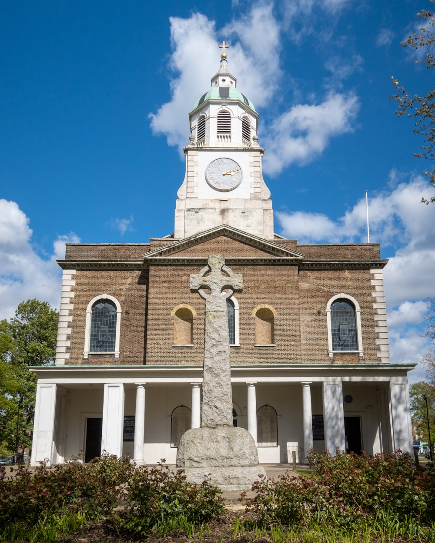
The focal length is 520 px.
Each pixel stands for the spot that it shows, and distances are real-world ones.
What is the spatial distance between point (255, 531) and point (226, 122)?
29443 mm

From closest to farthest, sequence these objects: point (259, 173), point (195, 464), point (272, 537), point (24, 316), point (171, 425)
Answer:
point (272, 537) → point (195, 464) → point (171, 425) → point (259, 173) → point (24, 316)

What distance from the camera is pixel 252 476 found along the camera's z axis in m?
9.71

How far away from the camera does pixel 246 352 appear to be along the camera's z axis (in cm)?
2575

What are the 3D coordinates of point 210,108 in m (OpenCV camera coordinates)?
(-0.43, -10.44, 33.34)

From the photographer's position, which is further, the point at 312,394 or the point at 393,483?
the point at 312,394

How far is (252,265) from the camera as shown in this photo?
88.4 ft

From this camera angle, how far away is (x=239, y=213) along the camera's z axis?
3034 cm

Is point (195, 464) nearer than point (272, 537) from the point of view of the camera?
No

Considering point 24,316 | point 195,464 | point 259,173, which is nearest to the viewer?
point 195,464

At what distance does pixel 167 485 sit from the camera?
811 centimetres

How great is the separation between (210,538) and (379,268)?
75.4ft

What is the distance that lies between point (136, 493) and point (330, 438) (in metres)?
18.2

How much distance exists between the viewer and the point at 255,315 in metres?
26.5

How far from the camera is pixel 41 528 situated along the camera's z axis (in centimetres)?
747

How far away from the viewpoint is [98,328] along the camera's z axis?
89.4 feet

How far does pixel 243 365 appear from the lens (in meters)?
24.2

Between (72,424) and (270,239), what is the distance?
14.7 metres

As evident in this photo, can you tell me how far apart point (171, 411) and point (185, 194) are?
12.8 metres

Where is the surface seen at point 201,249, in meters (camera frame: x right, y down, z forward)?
(-0.82, -1.16, 27.06)

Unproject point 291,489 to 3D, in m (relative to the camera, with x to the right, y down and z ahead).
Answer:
(1.14, 3.35, 8.01)

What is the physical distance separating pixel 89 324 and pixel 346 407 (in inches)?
556

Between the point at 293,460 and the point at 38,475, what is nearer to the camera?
the point at 38,475
